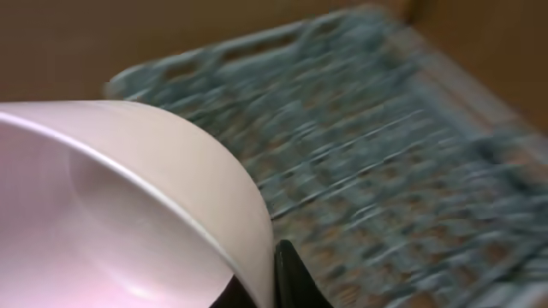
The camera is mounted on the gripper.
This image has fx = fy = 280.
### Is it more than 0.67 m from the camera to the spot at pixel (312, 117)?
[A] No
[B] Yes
[A] No

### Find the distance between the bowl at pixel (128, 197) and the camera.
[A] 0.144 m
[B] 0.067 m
[A] 0.144 m

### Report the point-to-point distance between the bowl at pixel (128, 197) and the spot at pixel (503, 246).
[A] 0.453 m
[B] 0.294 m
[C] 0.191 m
[A] 0.453 m

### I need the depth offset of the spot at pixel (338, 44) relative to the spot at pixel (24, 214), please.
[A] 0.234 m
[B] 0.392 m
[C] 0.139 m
[B] 0.392 m

